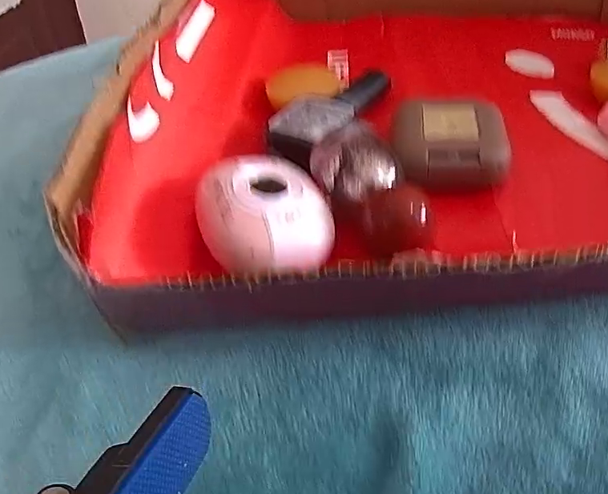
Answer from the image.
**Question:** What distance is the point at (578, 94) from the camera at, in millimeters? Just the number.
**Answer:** 241

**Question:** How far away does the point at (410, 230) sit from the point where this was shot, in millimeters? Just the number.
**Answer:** 162

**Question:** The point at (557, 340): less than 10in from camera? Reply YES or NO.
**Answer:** YES

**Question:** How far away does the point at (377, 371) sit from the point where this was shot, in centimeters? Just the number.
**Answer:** 14.9

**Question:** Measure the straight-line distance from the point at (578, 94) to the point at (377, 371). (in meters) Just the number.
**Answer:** 0.205

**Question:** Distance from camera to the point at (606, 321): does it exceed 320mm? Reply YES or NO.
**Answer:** NO

